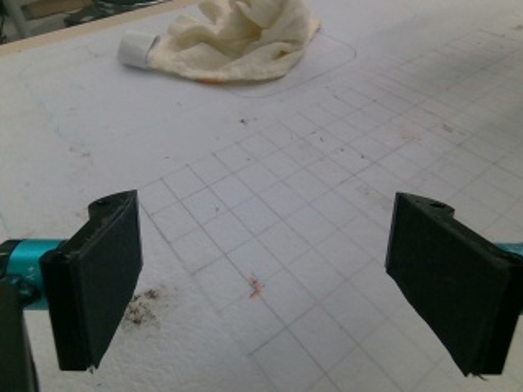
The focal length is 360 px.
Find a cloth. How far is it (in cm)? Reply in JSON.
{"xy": [244, 38], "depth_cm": 31.7}
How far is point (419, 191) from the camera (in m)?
0.211
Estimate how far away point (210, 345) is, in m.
0.148
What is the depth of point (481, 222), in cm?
19.2
